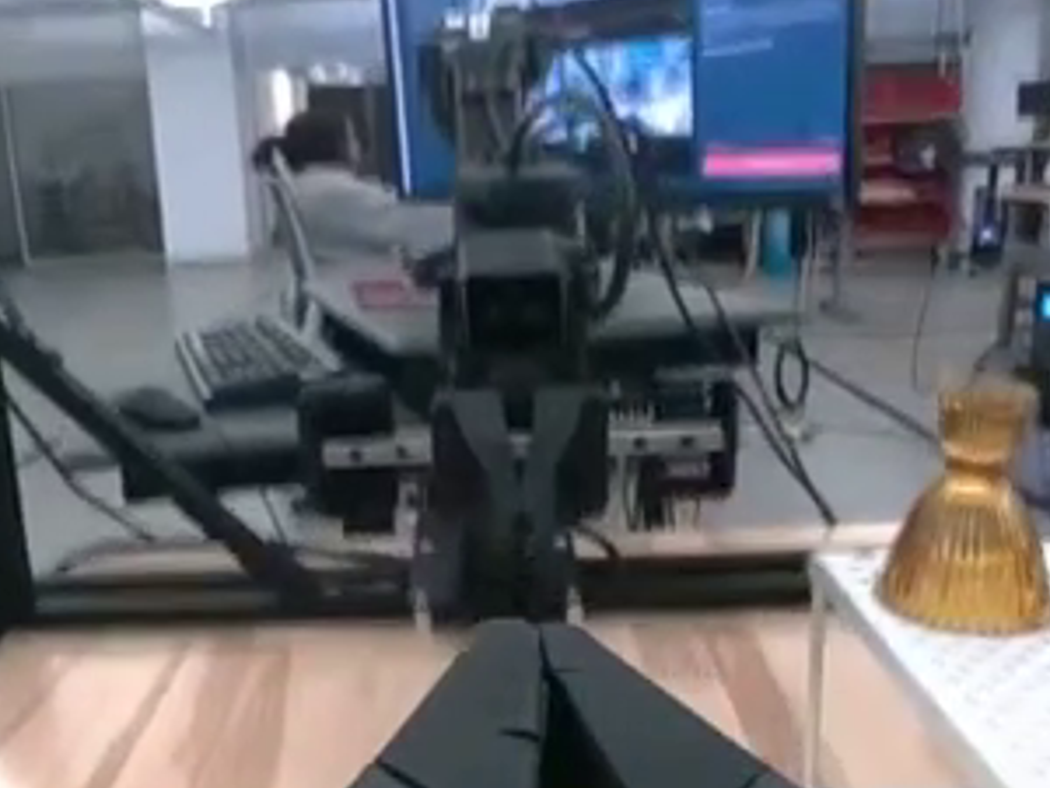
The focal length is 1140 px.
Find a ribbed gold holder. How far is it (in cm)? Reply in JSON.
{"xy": [967, 572], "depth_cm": 44.3}
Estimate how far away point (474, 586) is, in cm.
80.0
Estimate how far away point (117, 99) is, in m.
4.388
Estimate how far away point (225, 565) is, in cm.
88.4
